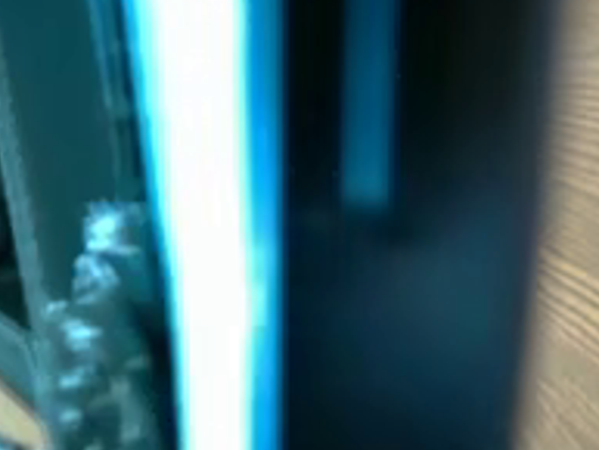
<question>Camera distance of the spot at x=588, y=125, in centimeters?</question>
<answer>60.8</answer>
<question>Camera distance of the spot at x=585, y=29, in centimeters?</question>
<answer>65.2</answer>
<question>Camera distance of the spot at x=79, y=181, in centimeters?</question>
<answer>9.9</answer>
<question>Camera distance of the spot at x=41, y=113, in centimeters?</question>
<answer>9.8</answer>
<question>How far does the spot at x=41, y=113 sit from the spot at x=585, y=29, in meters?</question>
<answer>0.600</answer>
